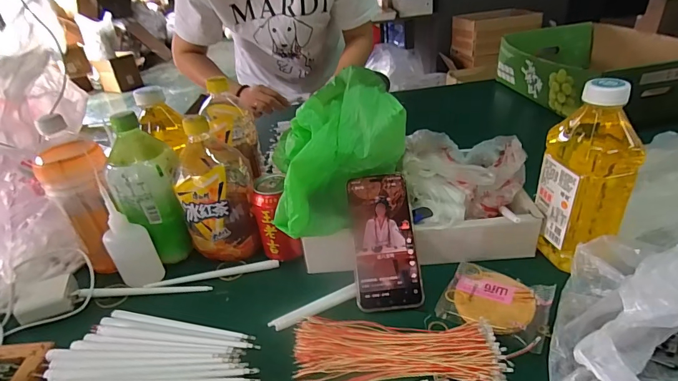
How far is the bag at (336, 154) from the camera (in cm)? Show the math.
Edge pixels: (389, 93), (276, 227)
Actual size parallel to the image plane ≈ 21.0 cm
Size in pixels = √((389 - 276)² + (227 - 93)²) = 175 px
Focal length ≈ 390 px
Depth = focal length × actual size / size in pixels = 390 × 21.0 / 175 = 46.8 cm
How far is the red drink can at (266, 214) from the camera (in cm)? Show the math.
Edge pixels: (263, 174), (285, 261)
Actual size parallel to the image plane ≈ 12.4 cm
Size in pixels = √((285 - 263)² + (261 - 174)²) = 90 px
Depth = focal length × actual size / size in pixels = 390 × 12.4 / 90 = 53.7 cm
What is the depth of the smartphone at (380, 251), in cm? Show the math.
Edge pixels: (377, 175), (390, 310)
Actual size parallel to the image plane ≈ 16.4 cm
Size in pixels = √((390 - 377)² + (310 - 175)²) = 136 px
Depth = focal length × actual size / size in pixels = 390 × 16.4 / 136 = 47.0 cm
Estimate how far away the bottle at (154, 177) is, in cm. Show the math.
Edge pixels: (135, 113), (159, 257)
Actual size parallel to the image plane ≈ 19.5 cm
Size in pixels = √((159 - 135)² + (257 - 113)²) = 146 px
Depth = focal length × actual size / size in pixels = 390 × 19.5 / 146 = 52.1 cm
